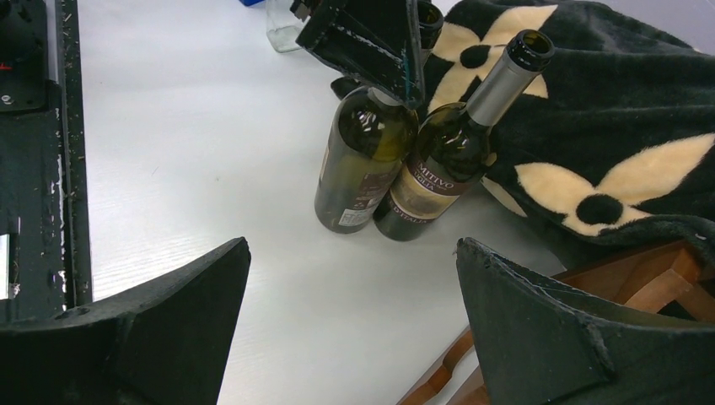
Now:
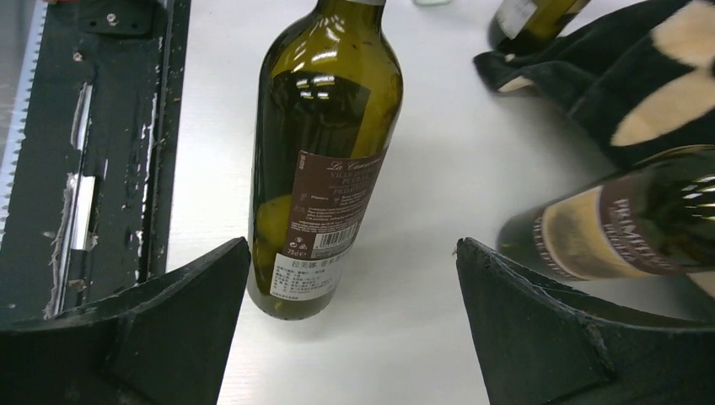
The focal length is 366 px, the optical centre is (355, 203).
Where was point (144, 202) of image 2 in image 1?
[63, 246]
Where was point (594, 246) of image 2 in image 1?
[413, 188]
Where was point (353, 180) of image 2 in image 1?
moved
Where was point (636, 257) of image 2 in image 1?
[433, 185]
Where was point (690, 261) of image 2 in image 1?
[458, 177]
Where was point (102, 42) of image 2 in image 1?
[1, 120]
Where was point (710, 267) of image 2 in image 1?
[469, 177]
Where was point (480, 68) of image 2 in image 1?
[336, 91]
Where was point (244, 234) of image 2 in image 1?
[161, 253]
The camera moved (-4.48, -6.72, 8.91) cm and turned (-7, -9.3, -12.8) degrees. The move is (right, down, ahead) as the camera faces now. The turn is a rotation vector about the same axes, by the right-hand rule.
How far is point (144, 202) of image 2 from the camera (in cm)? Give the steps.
In image 1: (63, 246)
Lens distortion: small
Without the rotation = (63, 246) rotated by (7, 9.3, 12.8) degrees = (151, 146)
Disparity in y = 146 − 202 = -56 px
Pixels from centre = 146 − 203 = -57 px
Depth = (focal length × move down − pixels from centre × move ahead) / disparity = (366 × (-6.72) − (-57) × 8.91) / (-56) = (-2459.52 − (-507.87)) / (-56) = -1951.65 / (-56) = 34.9 cm
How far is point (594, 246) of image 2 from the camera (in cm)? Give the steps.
In image 1: (413, 188)
Lens distortion: small
Without the rotation = (413, 188) rotated by (7, 9.3, 12.8) degrees = (484, 162)
Disparity in x = 484 − 594 = -110 px
Pixels from centre = 484 − 355 = 129 px
Depth = (focal length × move right − pixels from centre × move ahead) / disparity = (366 × (-4.48) − 129 × 8.91) / (-110) = (-1639.68 − 1149.39) / (-110) = -2789.07 / (-110) = 25.4 cm
